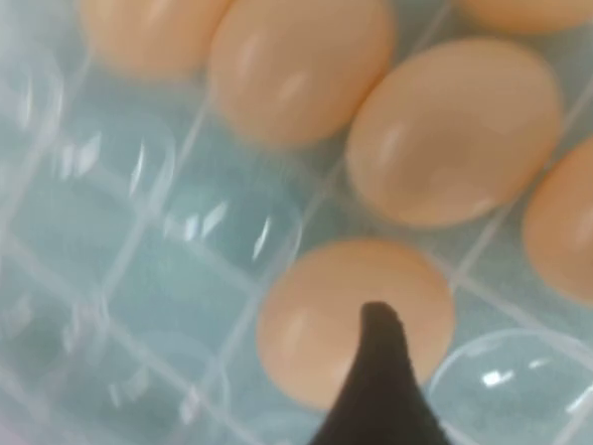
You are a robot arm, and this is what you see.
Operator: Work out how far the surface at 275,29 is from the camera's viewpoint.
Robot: 158 millimetres.
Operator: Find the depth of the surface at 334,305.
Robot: 163 millimetres.
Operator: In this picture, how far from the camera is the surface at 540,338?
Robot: 173 millimetres.
